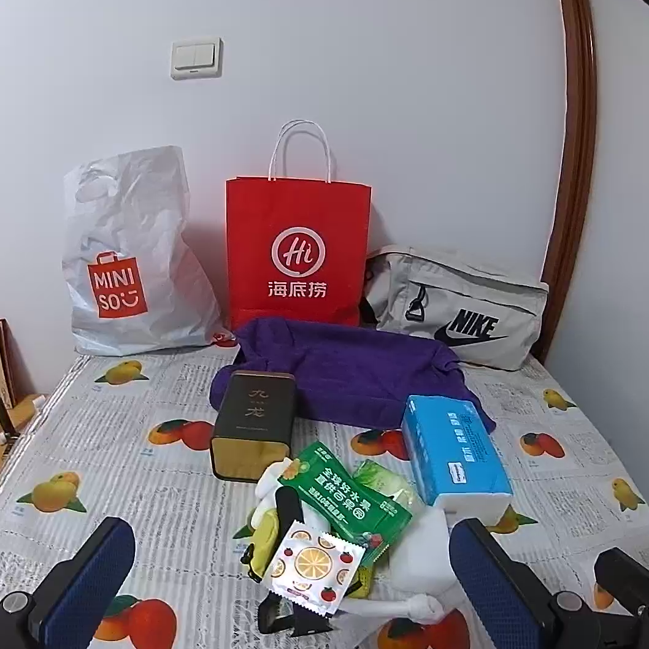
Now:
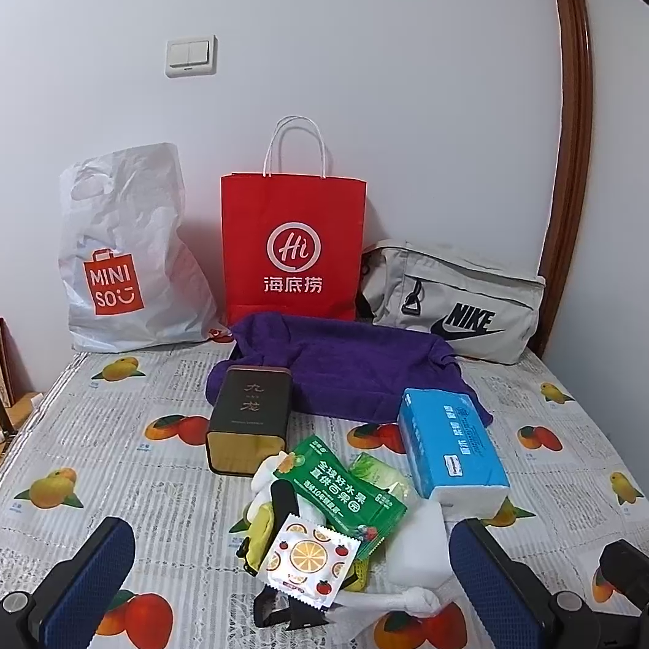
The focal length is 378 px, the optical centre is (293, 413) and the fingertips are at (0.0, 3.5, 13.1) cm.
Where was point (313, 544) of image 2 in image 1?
[318, 551]
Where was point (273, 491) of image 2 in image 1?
[277, 497]
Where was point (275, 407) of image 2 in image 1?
[280, 413]
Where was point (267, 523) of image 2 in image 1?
[272, 530]
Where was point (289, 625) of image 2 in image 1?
[293, 632]
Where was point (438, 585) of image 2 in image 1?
[442, 591]
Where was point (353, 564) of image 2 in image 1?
[358, 570]
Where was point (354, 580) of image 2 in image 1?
[358, 587]
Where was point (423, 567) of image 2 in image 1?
[427, 573]
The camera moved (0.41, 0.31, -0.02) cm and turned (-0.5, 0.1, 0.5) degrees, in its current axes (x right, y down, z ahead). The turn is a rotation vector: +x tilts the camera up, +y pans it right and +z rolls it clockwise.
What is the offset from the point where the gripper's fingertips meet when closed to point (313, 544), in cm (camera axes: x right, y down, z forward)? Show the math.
Same point in image 1: (318, 551)
Lens distortion: small
With the camera's turn undone = (318, 551) rotated by (0.5, -0.1, -0.5) degrees = (318, 547)
Shift in x = 318 - 313 = 5 px, too small to triangulate
Estimated depth ≈ 28.6 cm
Right of the camera ≈ 1.6 cm
Down from the camera ≈ 10.4 cm
Offset = (right, down, depth) - fingertips = (1.6, 10.4, 28.6) - (0.0, 3.5, 13.1) = (1.6, 6.9, 15.5) cm
Between the fingers? no
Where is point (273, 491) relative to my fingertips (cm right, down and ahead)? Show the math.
Same point in image 1: (277, 497)
Lens distortion: small
With the camera's turn undone = (277, 497) rotated by (0.5, -0.1, -0.5) degrees = (277, 494)
Shift in x = 277 - 273 = 4 px, too small to triangulate
Estimated depth ≈ 33.2 cm
Right of the camera = (x - centre x) · depth / focal length = (273 - 293) · 33.2 / 378 = -1.8 cm
Down from the camera = (y - centre y) · depth / focal length = (491 - 413) · 33.2 / 378 = 6.9 cm
Offset = (right, down, depth) - fingertips = (-1.8, 6.9, 33.2) - (0.0, 3.5, 13.1) = (-1.8, 3.4, 20.1) cm
Between the fingers? no
